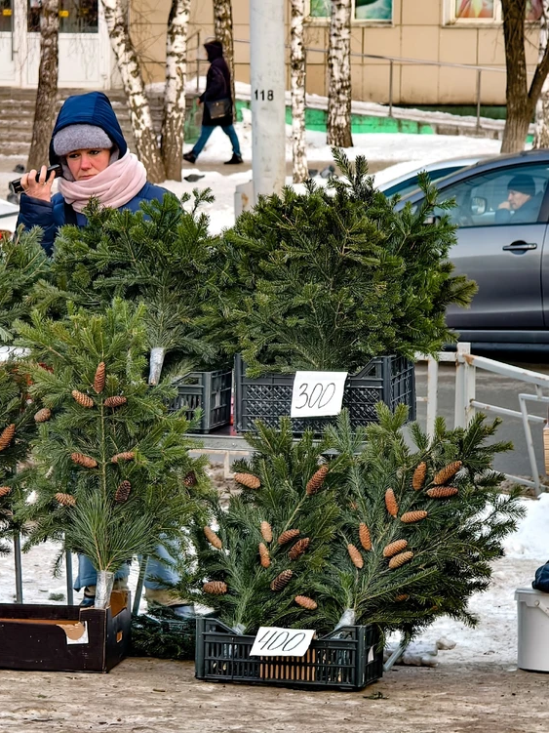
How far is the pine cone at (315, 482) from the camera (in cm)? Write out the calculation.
Edge pixels: (327, 466), (306, 495)
Actual span ~ 11.6 cm
Span in the image = sqrt((327 - 306)**2 + (495 - 466)**2) = 36 px
Focal length ~ 2910 px
Distance from the camera = focal length * actual span / span in the image = 2910 * 11.6 / 36 = 937.7 cm
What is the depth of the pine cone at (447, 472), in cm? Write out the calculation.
Edge pixels: (433, 484), (461, 461)
Actual span ~ 11.6 cm
Span in the image = sqrt((461 - 433)**2 + (484 - 461)**2) = 36 px
Distance from the camera = focal length * actual span / span in the image = 2910 * 11.6 / 36 = 937.7 cm
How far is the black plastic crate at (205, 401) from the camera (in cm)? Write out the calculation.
Edge pixels: (201, 370), (201, 433)
Actual span ~ 22.4 cm
Span in the image = 433 - 370 = 63 px
Distance from the camera = focal length * actual span / span in the image = 2910 * 22.4 / 63 = 1034.7 cm
